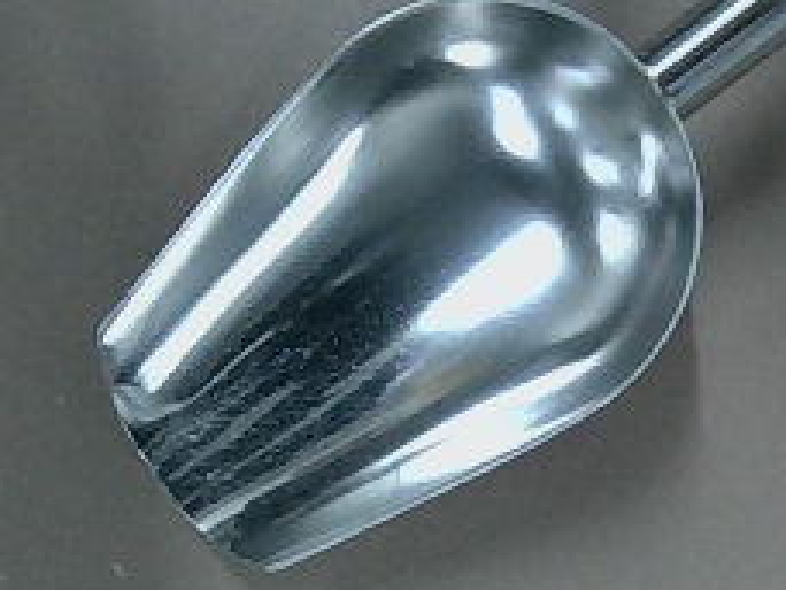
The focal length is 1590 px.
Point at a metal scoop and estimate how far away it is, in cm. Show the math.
Location: (446, 253)
Edge pixels: (438, 0), (694, 256)
Apparent span = √((694 − 438)² + (256 − 0)²) = 362 px
Real span ≈ 7.8 cm
Distance = focal length × real span ÷ apparent span = 1590 × 7.8 ÷ 362 = 34.3 cm
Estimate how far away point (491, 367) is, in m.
0.358
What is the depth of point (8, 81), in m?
0.382
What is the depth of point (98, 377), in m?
0.380
